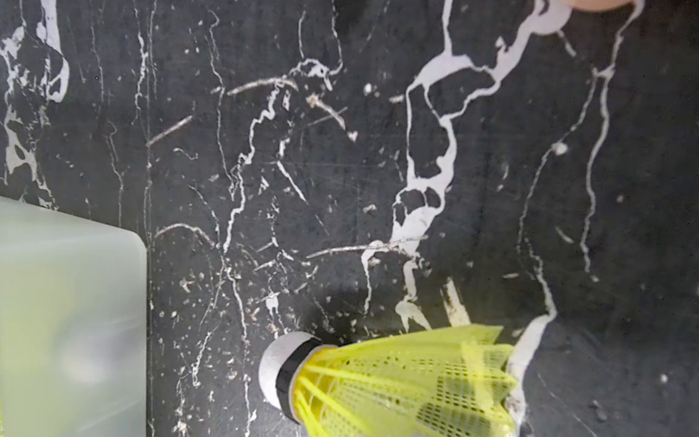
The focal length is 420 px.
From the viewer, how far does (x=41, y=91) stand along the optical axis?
21.9 centimetres

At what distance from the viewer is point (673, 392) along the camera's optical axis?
0.339 feet

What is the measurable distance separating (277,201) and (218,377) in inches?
3.08

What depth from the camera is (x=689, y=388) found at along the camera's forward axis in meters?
0.102

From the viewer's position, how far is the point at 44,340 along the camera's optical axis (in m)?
0.161

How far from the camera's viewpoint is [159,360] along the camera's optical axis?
0.647ft

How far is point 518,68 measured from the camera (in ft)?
0.386

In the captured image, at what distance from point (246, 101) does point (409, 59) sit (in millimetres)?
64

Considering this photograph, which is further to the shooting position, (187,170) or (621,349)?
(187,170)

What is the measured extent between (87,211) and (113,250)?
0.044 m

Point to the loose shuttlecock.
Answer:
(398, 395)

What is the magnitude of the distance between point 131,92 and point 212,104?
0.148 feet

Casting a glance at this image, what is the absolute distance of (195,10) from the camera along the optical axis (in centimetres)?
17.0

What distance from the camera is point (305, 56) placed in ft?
0.490

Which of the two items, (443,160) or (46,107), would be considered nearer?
(443,160)

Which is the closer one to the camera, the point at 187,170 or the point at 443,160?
the point at 443,160

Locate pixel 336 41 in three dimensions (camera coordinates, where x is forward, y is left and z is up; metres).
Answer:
(0.143, 0.004, 0.053)

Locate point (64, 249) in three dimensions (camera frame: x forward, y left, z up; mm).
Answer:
(165, 106, -12)
